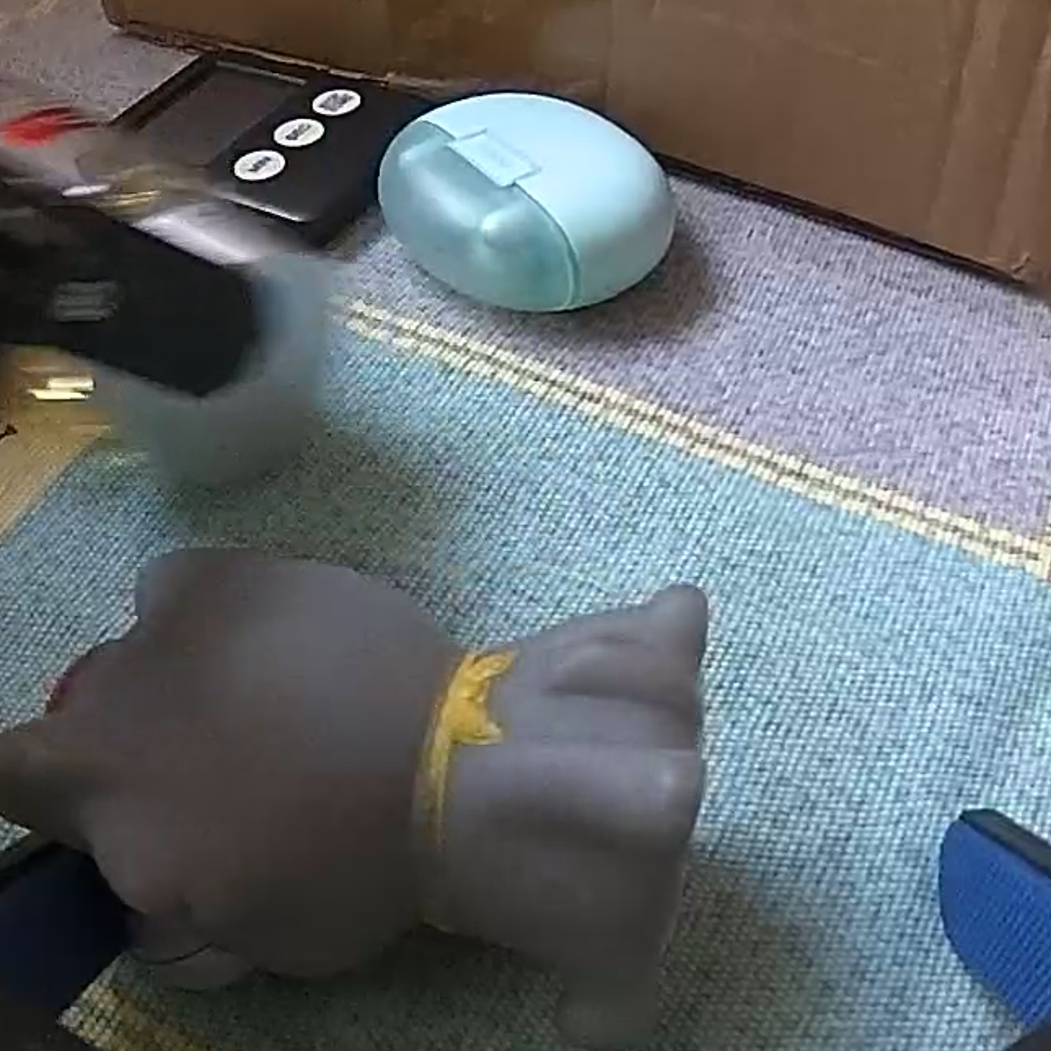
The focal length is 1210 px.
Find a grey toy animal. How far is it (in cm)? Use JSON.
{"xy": [279, 766], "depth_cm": 10.4}
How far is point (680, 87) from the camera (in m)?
0.233
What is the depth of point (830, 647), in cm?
17.6
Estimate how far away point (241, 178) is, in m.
0.236
